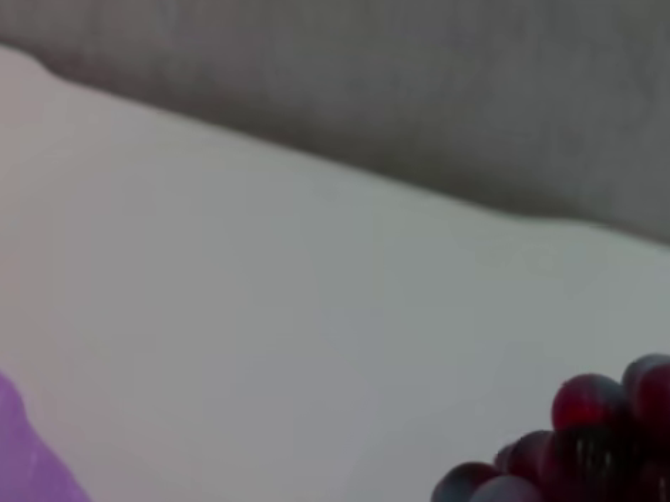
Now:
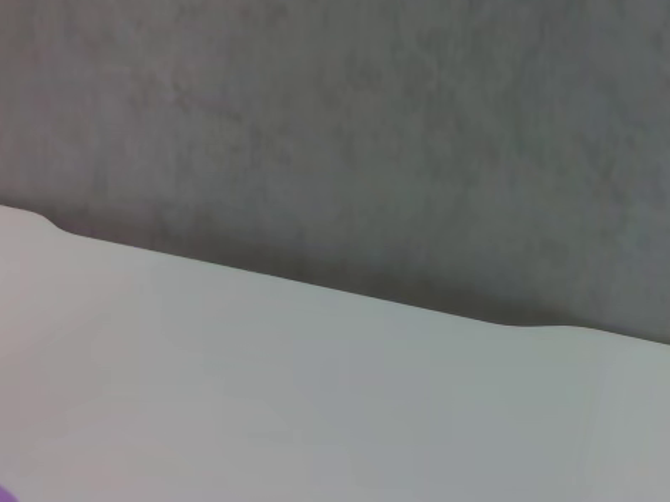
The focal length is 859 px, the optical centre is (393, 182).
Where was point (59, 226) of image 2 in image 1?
[52, 70]
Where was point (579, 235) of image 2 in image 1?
[596, 128]
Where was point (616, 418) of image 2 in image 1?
[614, 320]
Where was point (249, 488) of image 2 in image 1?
[243, 369]
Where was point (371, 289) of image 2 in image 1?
[374, 164]
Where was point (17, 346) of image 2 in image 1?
[7, 200]
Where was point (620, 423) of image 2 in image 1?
[618, 324]
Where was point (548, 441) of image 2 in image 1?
[544, 339]
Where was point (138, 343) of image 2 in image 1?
[132, 206]
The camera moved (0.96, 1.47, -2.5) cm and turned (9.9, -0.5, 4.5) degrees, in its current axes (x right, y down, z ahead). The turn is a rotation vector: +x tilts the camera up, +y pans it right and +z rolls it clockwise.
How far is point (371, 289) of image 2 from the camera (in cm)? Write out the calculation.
Match in image 1: (374, 164)
Lens distortion: small
With the camera's turn undone = (374, 164) rotated by (-9.9, 0.5, -4.5) degrees = (386, 315)
Disparity in y = 315 − 289 = 26 px
Pixels from centre = 315 − 182 = 133 px
Depth = (focal length × move down − pixels from centre × move ahead) ÷ disparity = (859 × 1.47 − 133 × (-2.5)) ÷ 26 = (1262.73 − (-332.5)) ÷ 26 = 1595.23 ÷ 26 = 61.4 cm
